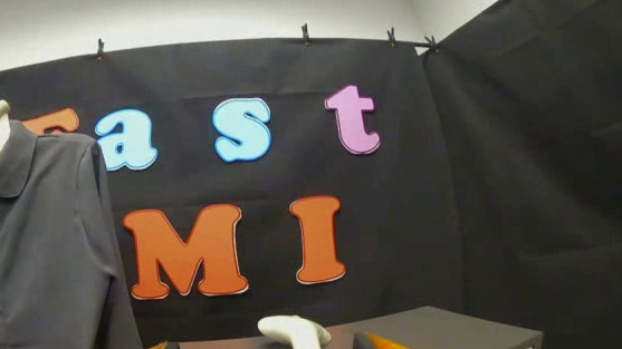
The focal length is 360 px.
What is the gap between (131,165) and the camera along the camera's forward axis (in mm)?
1164

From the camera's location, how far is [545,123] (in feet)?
3.663

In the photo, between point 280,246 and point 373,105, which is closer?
point 280,246

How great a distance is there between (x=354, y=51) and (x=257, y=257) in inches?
44.41

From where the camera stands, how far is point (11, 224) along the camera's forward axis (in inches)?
15.41

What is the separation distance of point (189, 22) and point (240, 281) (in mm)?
1442

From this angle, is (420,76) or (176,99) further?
(420,76)

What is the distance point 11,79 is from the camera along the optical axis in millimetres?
1064

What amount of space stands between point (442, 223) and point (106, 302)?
4.428ft

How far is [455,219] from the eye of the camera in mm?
1485

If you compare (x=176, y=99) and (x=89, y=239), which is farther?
(x=176, y=99)

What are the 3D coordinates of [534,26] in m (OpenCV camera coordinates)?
(0.899, -0.662, 1.076)

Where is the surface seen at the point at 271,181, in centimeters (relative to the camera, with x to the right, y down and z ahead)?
(-14.1, 2.8, 130.4)

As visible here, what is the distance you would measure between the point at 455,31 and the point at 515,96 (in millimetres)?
504

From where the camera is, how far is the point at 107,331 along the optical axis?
40.5cm

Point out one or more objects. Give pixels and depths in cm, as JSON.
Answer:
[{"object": "grey shirt", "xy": [12, 271], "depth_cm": 37.2}]

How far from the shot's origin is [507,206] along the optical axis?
4.227 ft

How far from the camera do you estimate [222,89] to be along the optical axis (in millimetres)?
1352
